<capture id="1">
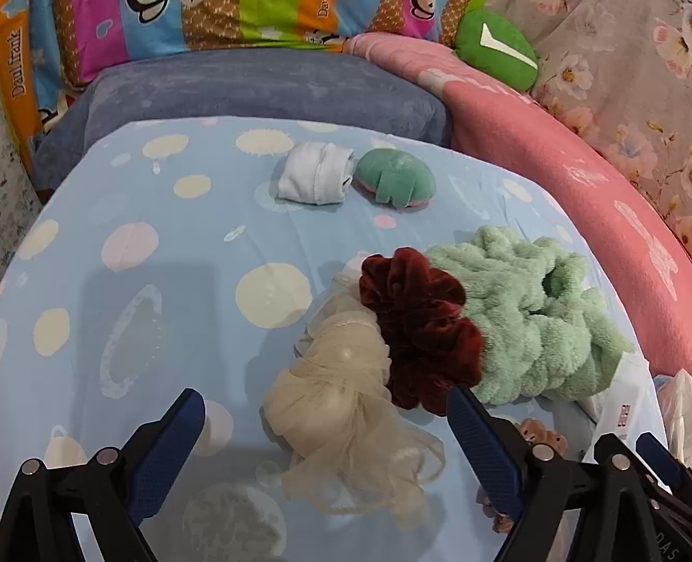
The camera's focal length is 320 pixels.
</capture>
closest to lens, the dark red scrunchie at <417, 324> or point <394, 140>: The dark red scrunchie at <417, 324>
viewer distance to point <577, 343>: 15 cm
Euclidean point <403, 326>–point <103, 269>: 19 cm
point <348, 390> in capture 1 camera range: 11 cm
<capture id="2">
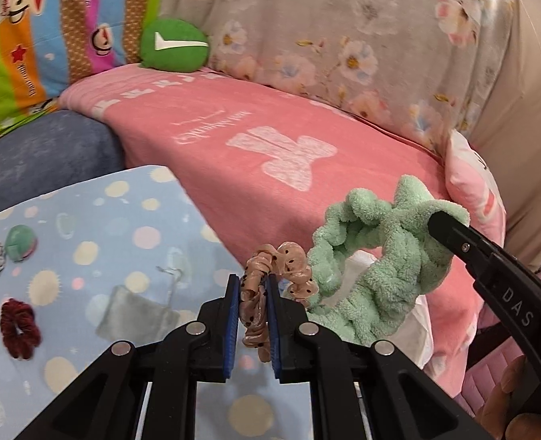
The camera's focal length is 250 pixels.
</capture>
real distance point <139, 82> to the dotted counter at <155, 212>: 71 cm
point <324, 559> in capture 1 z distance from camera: 10 cm
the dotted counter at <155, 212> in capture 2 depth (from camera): 40 cm
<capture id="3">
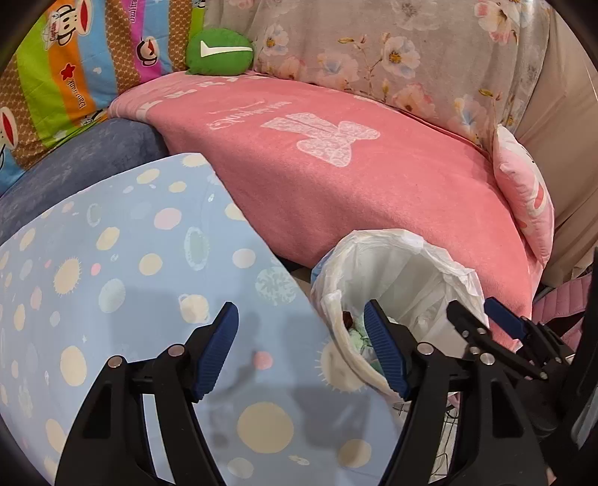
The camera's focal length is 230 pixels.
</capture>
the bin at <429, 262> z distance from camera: 32 cm
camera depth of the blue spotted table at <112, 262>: 24 cm
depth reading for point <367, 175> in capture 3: 38 cm
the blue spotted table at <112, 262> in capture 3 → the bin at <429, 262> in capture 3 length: 46 cm
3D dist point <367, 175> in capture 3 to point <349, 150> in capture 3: 9 cm
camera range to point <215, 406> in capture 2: 22 cm
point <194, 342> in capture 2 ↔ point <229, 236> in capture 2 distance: 48 cm
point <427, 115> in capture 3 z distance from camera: 71 cm
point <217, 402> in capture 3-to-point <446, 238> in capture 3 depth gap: 15 cm
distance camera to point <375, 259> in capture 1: 16 cm
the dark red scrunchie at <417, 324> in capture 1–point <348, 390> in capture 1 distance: 5 cm
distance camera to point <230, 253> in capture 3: 28 cm
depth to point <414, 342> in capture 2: 33 cm
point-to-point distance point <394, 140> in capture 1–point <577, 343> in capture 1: 31 cm
